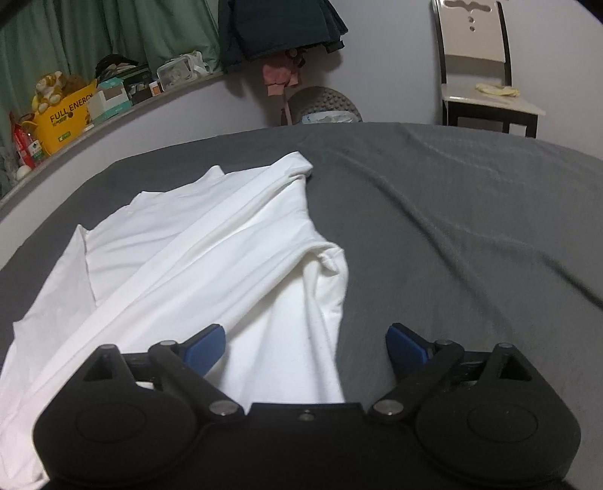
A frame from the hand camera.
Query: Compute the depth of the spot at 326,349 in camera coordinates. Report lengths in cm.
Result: 14.2 cm.
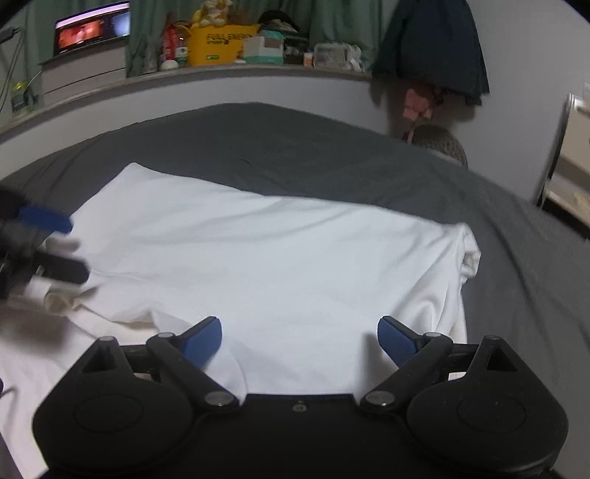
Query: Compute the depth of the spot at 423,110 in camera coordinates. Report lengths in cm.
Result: 119.3 cm.
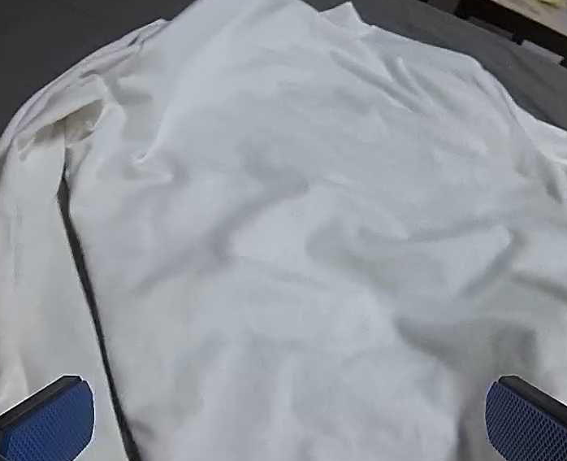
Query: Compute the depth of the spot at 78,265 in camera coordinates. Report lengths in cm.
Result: 25.5 cm.
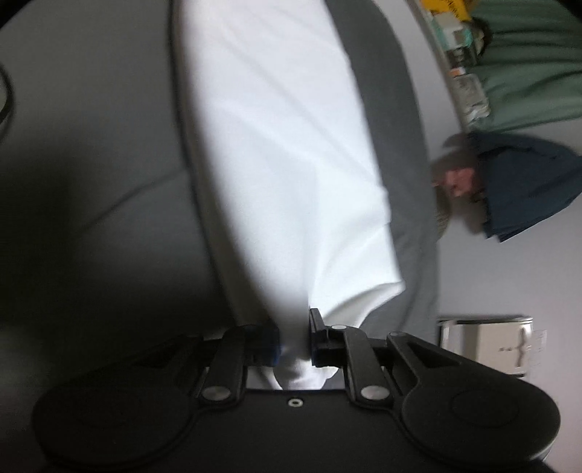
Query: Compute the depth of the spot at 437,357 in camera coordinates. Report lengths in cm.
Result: 7.1 cm.
